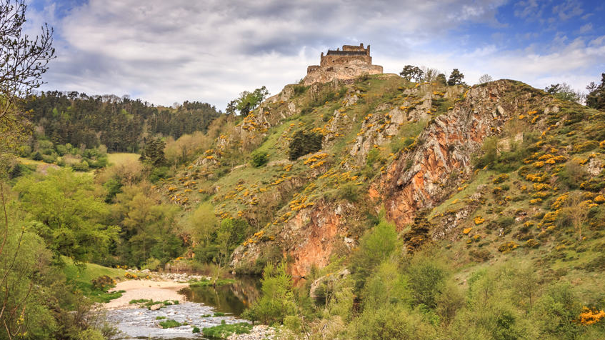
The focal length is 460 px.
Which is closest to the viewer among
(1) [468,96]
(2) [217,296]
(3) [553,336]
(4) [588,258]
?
(3) [553,336]

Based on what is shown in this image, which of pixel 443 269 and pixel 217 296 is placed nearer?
pixel 443 269

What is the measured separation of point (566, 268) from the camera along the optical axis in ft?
127

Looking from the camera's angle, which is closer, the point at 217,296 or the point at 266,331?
the point at 266,331

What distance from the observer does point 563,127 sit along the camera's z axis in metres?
62.4

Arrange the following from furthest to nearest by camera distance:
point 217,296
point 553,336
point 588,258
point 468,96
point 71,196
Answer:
1. point 468,96
2. point 217,296
3. point 71,196
4. point 588,258
5. point 553,336

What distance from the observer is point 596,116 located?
6160cm

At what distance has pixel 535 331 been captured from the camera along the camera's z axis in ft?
93.2

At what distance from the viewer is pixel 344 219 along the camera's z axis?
7735 centimetres

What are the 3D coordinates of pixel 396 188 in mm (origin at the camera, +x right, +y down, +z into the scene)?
(14337, 2994, 72373)

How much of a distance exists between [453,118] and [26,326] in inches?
2611

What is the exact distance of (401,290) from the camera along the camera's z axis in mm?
35884

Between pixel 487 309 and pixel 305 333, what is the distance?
13240 millimetres

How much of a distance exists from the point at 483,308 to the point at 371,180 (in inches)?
1968

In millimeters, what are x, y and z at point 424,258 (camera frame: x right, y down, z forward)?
(10390, 7588, 40000)

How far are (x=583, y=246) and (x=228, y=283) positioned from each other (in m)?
51.9

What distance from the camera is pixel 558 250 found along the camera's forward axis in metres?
42.0

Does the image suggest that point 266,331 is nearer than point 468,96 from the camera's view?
Yes

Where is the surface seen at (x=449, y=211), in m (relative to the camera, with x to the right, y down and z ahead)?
(17.82, 5.15, 57.37)

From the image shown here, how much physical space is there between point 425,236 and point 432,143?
765 inches

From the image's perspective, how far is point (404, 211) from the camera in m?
69.9

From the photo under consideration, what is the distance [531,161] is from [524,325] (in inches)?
1395

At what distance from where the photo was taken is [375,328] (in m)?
29.2
